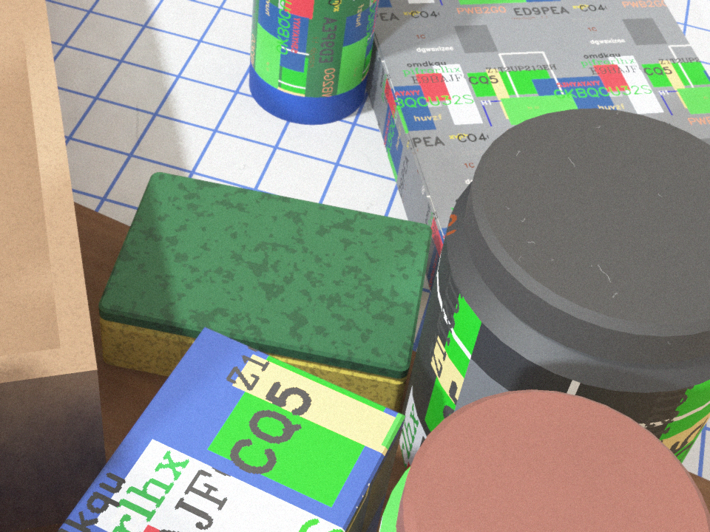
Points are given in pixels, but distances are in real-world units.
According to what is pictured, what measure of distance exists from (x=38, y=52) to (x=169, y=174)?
0.202 ft

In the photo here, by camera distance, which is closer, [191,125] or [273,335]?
[273,335]

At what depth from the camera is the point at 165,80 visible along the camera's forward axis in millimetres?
488

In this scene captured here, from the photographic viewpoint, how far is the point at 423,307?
422mm

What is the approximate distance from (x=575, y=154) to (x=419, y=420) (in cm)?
9.4

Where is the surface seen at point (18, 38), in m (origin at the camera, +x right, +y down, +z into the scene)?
(-0.141, -0.095, 0.490)

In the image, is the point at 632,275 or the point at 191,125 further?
the point at 191,125

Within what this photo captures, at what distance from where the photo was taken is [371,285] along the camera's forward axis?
1.264ft

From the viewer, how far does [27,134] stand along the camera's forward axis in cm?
45.3

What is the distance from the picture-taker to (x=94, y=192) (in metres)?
0.44

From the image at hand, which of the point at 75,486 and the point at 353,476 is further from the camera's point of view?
the point at 75,486

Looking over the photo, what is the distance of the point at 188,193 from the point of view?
15.88 inches

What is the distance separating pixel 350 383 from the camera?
0.37m

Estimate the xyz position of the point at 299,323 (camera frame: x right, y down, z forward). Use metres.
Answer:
(-0.018, 0.018, 0.372)

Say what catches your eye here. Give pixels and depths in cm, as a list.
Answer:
- sponge (267, 284): 38.1 cm

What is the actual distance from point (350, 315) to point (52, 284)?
10.9 cm

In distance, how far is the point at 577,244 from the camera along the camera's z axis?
11.30 inches

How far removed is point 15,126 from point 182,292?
12.8 centimetres
